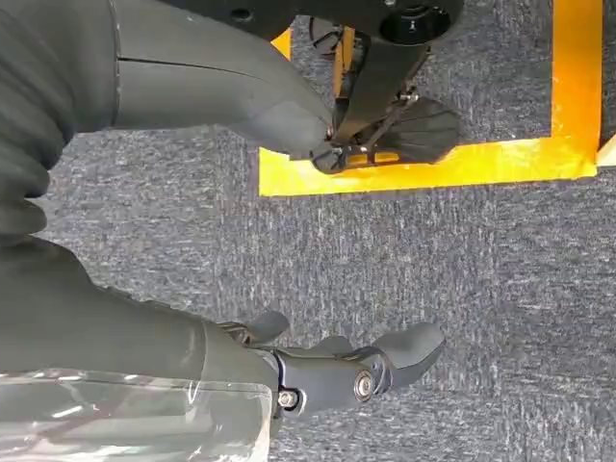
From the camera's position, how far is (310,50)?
71.8cm

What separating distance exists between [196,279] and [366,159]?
38.3 centimetres

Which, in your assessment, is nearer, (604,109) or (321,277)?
(604,109)

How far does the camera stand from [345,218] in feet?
2.206

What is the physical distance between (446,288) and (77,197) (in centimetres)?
78.0

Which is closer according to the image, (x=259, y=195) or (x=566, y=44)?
(x=566, y=44)

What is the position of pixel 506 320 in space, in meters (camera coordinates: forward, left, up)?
(0.570, -0.281, -0.127)

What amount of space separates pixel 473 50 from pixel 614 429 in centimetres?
55.7

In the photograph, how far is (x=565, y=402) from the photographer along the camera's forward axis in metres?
0.536

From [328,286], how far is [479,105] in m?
0.359

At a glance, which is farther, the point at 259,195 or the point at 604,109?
the point at 259,195

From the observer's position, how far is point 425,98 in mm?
618

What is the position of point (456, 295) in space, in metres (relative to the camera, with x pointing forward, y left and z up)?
(0.598, -0.218, -0.095)

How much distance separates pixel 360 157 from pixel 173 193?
1.243 ft

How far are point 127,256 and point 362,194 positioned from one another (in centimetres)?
50.0

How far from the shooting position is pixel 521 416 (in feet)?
1.826

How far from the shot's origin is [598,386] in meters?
0.522

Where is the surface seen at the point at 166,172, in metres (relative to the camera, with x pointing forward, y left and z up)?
(0.825, 0.272, 0.113)

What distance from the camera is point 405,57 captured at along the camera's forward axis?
0.343 meters

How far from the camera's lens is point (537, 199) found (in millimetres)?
560

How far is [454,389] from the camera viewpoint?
59.3 centimetres
